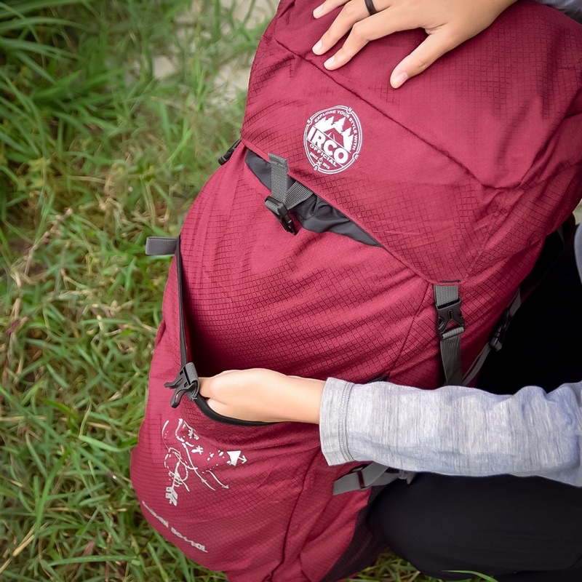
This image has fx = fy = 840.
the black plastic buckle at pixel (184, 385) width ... 1.2 inches
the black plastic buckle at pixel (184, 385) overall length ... 1.8 inches
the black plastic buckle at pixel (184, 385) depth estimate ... 31.3 inches
